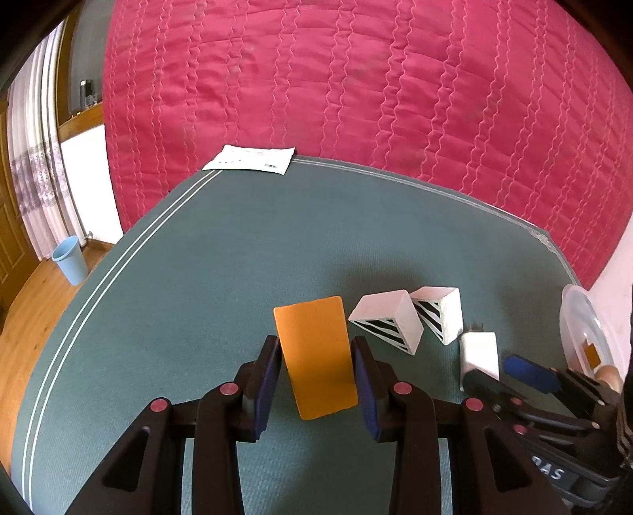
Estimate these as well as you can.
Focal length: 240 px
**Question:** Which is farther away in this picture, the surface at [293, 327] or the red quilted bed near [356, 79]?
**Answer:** the red quilted bed near [356, 79]

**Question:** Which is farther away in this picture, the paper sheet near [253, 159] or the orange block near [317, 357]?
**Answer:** the paper sheet

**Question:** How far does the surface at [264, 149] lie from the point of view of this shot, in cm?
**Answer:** 42.2 centimetres

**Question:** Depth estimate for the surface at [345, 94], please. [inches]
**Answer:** 13.4 inches

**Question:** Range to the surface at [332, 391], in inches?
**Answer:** 4.1 inches

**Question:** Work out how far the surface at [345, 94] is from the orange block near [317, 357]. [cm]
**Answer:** 43.6 centimetres

